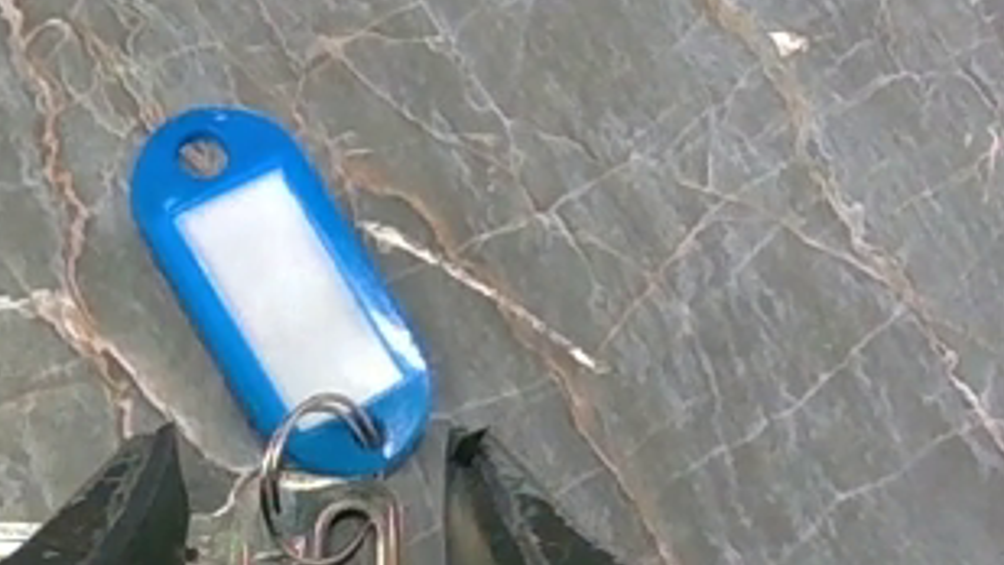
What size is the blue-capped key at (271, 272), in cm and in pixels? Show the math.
Actual size ≈ 4.8 cm
Endpoints: (180, 114), (385, 468)
Apparent size = √((385 - 180)² + (468 - 114)²) = 409 px
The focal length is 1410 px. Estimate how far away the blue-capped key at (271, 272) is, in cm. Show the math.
Distance from the camera = focal length × actual size / apparent size = 1410 × 4.8 / 409 = 16.5 cm
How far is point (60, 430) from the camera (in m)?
0.157
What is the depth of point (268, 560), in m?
0.156
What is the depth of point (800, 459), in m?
0.172
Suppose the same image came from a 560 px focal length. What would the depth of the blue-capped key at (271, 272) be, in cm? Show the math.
Distance from the camera = focal length × actual size / apparent size = 560 × 4.8 / 409 = 6.6 cm
